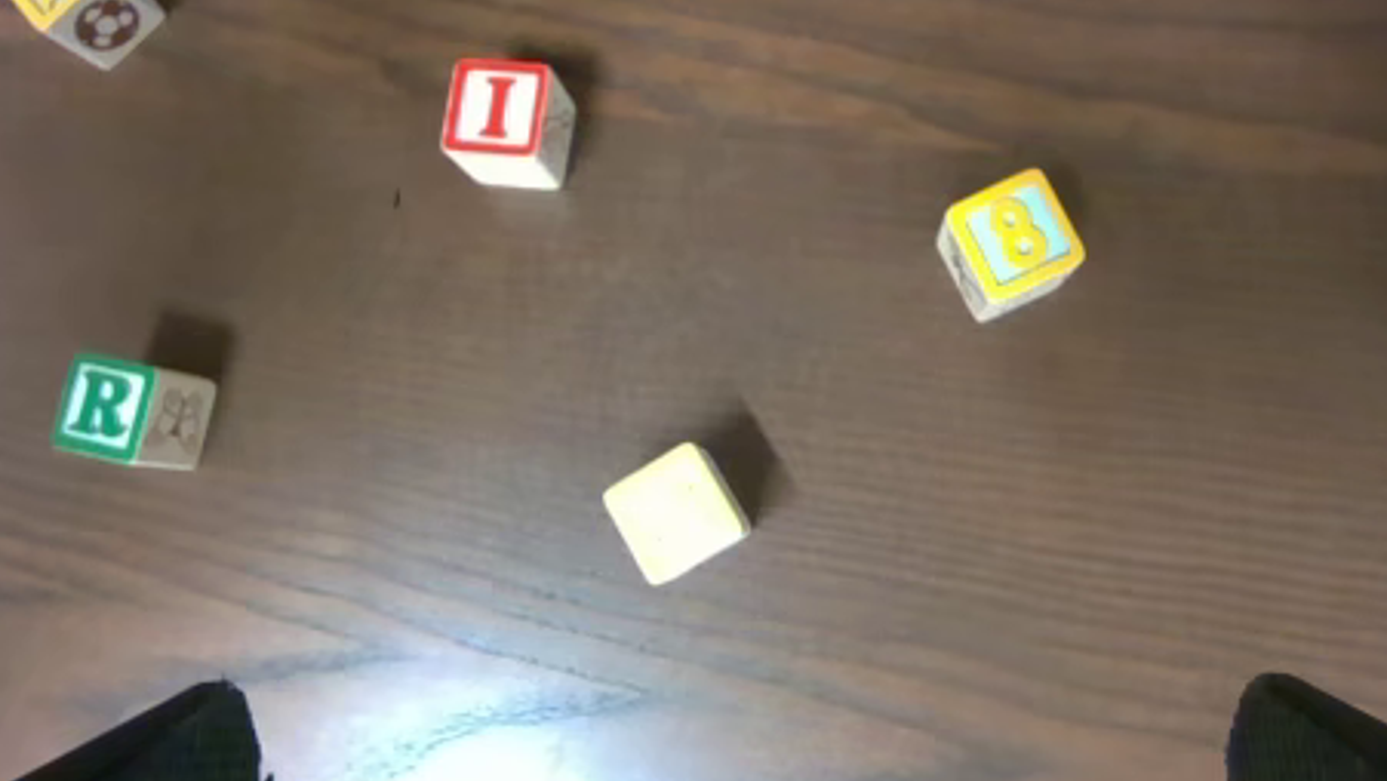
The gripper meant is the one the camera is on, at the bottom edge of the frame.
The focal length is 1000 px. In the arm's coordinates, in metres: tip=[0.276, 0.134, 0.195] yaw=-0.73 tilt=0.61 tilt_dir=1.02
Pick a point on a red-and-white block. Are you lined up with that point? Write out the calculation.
Red-and-white block: at (508, 115)
Going straight down, the gripper lands at: (814, 625)
Offset right in the picture ≈ -0.089 m
Offset up in the picture ≈ 0.149 m
Picture right, in the arm's axes = (cos(yaw), sin(yaw)) = (cos(-0.73), sin(-0.73)) = (0.745, -0.667)
Picture up, in the arm's axes = (-sin(yaw), cos(yaw)) = (0.667, 0.745)
Move = offset right × picture right + offset up × picture up = -0.089 × (0.745, -0.667) + 0.149 × (0.667, 0.745) = (0.033, 0.170) m
Target = tip + move = (0.276, 0.134) + (0.033, 0.170) = (0.309, 0.304) m
Distance to move = √(0.033² + 0.170²) = 0.173 m
Lined up (within 0.02 m)? 0.173 ≥ 0.02, so no
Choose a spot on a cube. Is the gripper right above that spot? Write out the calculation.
Cube: at (133, 422)
Going straight down, the gripper lands at: (814, 625)
Offset right in the picture ≈ -0.202 m
Offset up in the picture ≈ 0.057 m
Picture right, in the arm's axes = (cos(yaw), sin(yaw)) = (cos(-0.73), sin(-0.73)) = (0.745, -0.667)
Picture up, in the arm's axes = (-sin(yaw), cos(yaw)) = (0.667, 0.745)
Move = offset right × picture right + offset up × picture up = -0.202 × (0.745, -0.667) + 0.057 × (0.667, 0.745) = (-0.112, 0.177) m
Target = tip + move = (0.276, 0.134) + (-0.112, 0.177) = (0.164, 0.311) m
Distance to move = √((-0.112)² + 0.177²) = 0.209 m
Lined up (within 0.02 m)? 0.209 ≥ 0.02, so no
